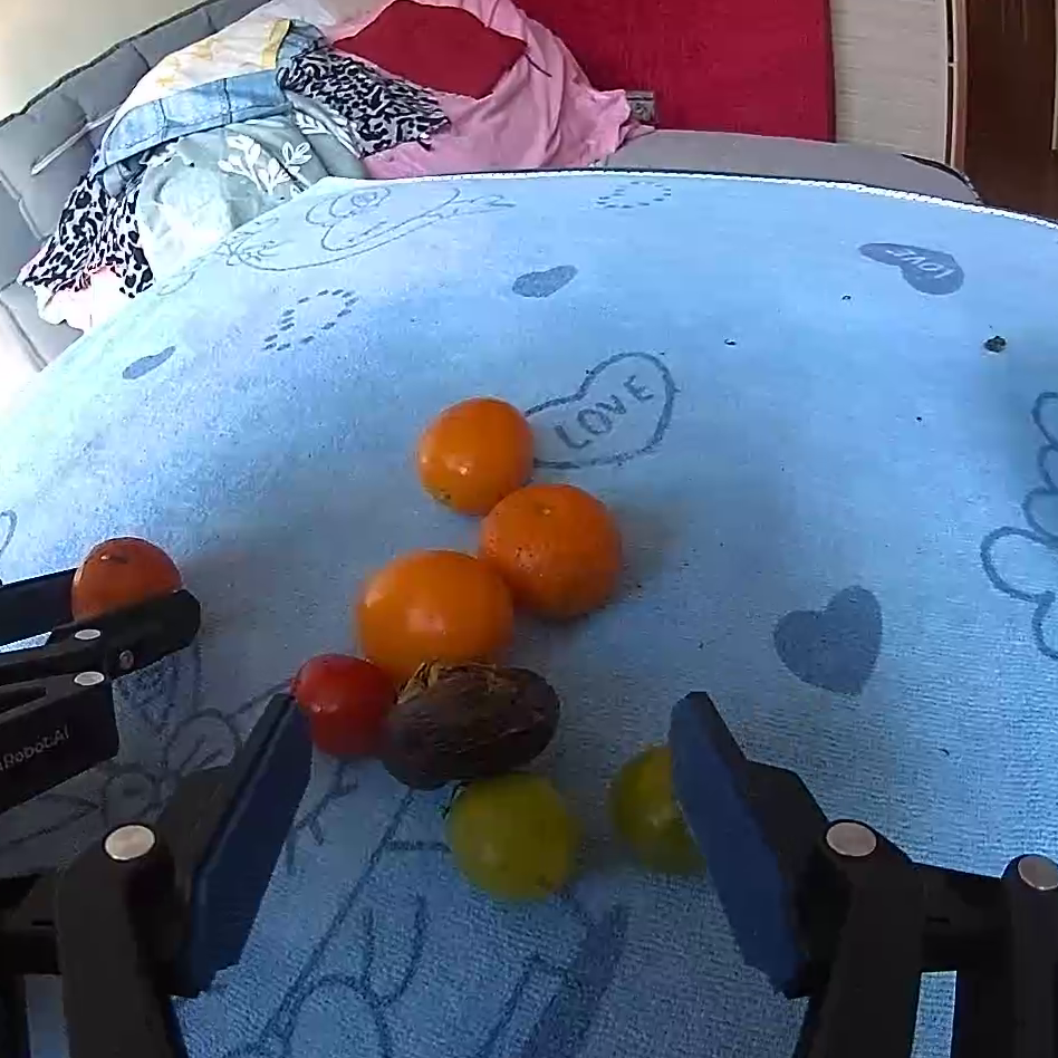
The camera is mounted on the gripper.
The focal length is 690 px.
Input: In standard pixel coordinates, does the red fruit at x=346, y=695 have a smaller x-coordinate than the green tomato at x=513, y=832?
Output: yes
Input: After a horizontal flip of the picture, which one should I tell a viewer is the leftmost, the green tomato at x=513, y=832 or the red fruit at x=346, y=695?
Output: the green tomato
